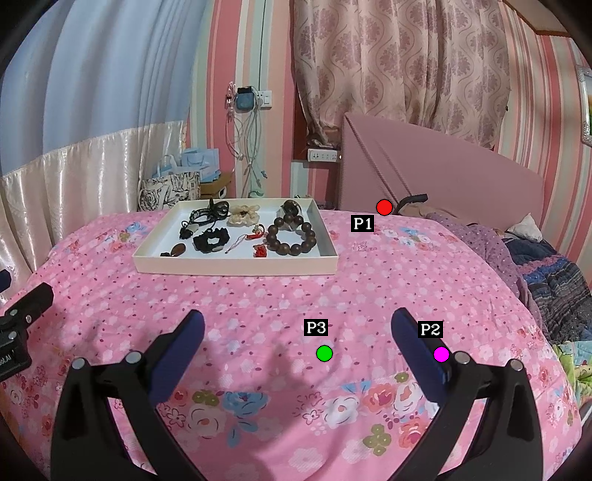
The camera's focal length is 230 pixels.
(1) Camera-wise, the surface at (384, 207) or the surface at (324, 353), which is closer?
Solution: the surface at (324, 353)
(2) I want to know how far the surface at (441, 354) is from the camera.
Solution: 0.065 m
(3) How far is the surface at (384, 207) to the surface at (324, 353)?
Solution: 0.966 m
